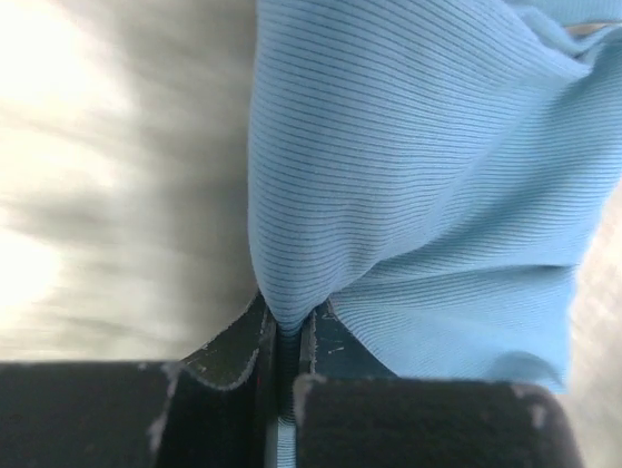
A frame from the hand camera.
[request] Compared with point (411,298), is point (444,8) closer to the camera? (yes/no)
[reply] yes
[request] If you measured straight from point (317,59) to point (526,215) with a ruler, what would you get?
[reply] That's roughly 101mm.
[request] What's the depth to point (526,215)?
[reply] I'd estimate 159mm.
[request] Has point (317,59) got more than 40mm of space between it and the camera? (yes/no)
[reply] yes
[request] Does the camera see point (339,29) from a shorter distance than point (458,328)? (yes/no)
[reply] yes
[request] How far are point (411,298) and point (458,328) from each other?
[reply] About 32mm.
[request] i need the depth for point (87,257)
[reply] The depth is 126mm.
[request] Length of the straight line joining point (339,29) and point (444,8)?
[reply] Best guess: 30mm.
